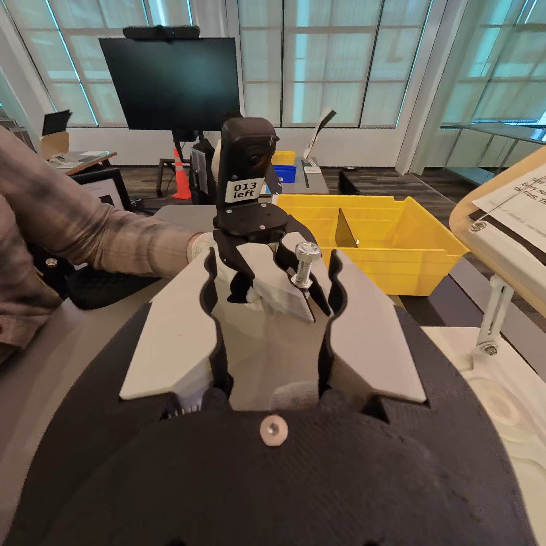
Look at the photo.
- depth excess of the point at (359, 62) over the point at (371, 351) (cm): 387.6
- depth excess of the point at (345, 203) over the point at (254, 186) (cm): 26.1
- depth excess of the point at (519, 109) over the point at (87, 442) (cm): 412.5
